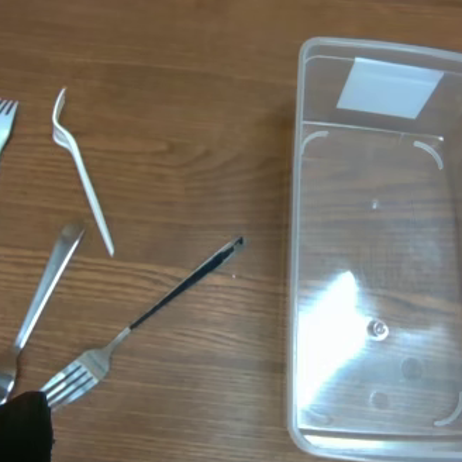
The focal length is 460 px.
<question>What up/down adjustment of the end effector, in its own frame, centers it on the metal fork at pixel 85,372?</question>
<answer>0.164 m down.</answer>
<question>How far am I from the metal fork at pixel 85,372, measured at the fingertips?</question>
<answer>About 0.299 m.</answer>
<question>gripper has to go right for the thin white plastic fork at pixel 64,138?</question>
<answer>No.</answer>
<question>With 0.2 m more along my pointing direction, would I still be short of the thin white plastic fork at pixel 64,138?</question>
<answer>Yes.</answer>
